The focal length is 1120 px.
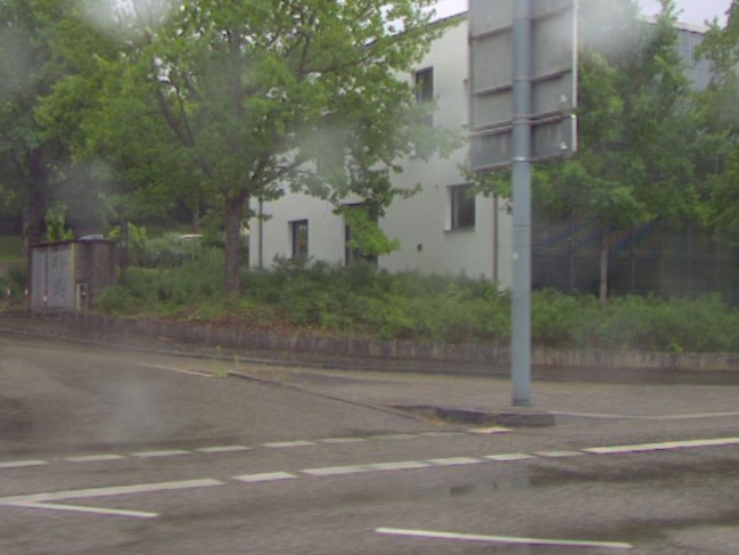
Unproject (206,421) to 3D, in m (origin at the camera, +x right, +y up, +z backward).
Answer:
(-1.83, -1.53, -12.36)

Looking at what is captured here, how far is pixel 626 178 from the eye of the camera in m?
30.0

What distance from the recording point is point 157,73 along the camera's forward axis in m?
29.3

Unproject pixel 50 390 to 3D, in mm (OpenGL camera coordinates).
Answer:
(-4556, -1543, -15494)

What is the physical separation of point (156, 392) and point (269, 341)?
13033 mm

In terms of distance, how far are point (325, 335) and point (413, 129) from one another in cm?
625

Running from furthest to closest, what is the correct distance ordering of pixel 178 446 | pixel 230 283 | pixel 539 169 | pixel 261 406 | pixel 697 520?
1. pixel 230 283
2. pixel 539 169
3. pixel 261 406
4. pixel 178 446
5. pixel 697 520

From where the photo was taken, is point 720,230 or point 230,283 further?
point 720,230

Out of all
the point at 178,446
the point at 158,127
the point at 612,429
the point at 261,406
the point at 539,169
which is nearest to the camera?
the point at 178,446

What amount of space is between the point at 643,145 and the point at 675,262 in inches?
408

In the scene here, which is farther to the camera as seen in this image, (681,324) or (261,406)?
(681,324)

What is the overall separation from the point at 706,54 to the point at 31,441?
24917mm

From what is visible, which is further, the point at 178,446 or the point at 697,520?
the point at 178,446

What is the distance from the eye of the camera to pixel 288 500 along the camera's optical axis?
25.3ft

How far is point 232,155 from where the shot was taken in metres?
28.7

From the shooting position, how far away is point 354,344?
2788cm

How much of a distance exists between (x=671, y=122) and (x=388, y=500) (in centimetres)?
2363

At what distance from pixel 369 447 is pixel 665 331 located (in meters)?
18.7

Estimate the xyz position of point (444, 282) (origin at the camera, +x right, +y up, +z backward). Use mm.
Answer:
(1801, -111, -29561)

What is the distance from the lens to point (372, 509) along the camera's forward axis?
7764mm

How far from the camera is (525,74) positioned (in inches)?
585

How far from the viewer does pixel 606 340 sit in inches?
1079

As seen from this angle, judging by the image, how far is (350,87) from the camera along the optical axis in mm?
33640
